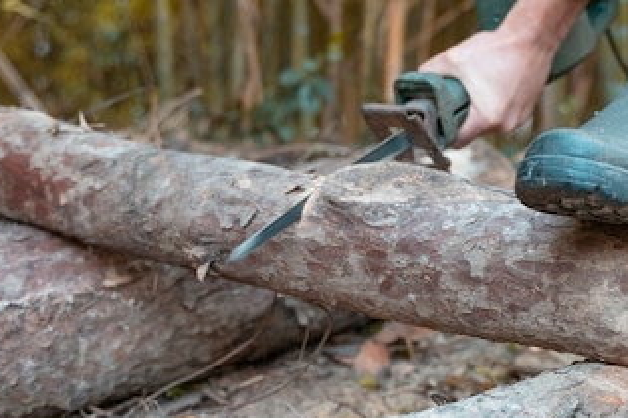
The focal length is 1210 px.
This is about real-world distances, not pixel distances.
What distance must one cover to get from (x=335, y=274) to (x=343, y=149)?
33.2 inches

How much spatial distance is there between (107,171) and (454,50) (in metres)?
0.51

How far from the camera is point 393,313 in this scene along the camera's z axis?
143 centimetres

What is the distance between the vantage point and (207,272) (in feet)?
5.23

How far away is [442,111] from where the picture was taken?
5.12 feet

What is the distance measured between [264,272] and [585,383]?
0.49 meters

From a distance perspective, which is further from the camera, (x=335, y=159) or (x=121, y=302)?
(x=335, y=159)

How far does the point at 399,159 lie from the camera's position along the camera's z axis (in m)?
1.59

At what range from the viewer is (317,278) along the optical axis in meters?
1.47

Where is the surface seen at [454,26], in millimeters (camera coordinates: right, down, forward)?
(441, -571, 3790)

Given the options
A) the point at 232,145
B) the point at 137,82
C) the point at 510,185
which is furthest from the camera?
the point at 137,82

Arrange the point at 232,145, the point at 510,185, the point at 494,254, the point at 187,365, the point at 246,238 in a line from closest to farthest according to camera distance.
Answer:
the point at 494,254 < the point at 246,238 < the point at 187,365 < the point at 510,185 < the point at 232,145

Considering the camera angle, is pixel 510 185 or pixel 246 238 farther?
pixel 510 185

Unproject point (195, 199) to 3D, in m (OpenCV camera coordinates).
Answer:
(-0.16, -0.01, 1.60)

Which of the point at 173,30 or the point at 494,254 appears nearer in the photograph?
the point at 494,254

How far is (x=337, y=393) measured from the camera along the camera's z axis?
1848 mm

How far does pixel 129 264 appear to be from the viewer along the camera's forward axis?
1805 mm

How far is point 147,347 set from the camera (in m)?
1.79

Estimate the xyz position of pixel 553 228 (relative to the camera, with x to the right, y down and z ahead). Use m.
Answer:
(0.25, 0.02, 1.27)

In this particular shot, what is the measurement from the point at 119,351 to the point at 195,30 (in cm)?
182

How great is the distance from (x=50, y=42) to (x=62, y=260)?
7.29 feet

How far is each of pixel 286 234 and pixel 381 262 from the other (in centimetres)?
15

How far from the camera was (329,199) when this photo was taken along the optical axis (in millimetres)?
1451
